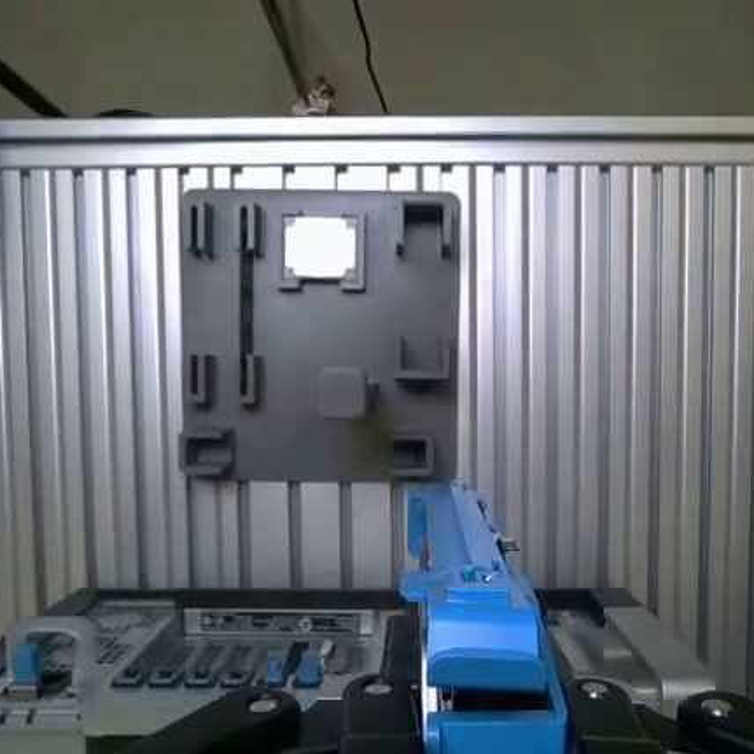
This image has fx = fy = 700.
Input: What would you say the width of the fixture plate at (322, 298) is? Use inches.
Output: 8.1 in wide.
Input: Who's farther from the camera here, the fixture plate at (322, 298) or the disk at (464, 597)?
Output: That would be the fixture plate.
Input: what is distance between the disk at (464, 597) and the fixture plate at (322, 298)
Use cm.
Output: Roughly 41.3 cm in a straight line.
